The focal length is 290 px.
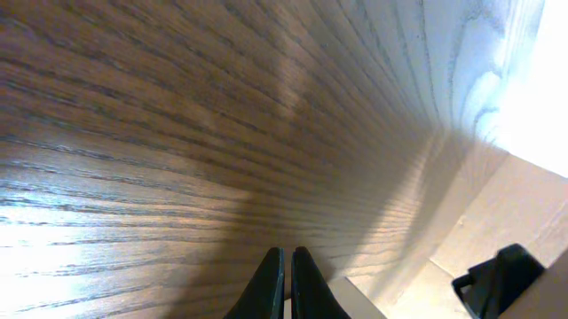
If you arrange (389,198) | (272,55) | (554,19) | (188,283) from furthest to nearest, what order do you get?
(554,19)
(389,198)
(188,283)
(272,55)

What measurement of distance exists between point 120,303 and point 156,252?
2.3 centimetres

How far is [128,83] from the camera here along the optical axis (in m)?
0.07

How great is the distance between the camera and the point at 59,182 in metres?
0.07

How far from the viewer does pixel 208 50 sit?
0.07m

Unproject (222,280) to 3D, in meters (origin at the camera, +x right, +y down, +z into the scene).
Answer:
(-0.031, 0.058, 0.139)

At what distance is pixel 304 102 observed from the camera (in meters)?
0.11

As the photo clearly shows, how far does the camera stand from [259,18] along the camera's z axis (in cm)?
8.0

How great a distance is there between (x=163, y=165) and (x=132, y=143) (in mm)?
12

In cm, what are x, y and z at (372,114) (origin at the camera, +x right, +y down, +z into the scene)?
(4.6, -2.4, 15.2)

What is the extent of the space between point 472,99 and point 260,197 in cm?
24.7

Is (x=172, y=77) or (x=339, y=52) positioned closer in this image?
(x=172, y=77)

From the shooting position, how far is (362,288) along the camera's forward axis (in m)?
0.39

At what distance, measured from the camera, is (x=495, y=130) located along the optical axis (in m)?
0.45

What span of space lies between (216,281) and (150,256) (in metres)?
0.05

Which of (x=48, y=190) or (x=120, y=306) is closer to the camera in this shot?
(x=48, y=190)

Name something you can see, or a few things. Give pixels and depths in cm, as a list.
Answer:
- cardboard [509,208]: 78.5 cm

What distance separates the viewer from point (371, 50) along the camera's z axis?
4.82 inches
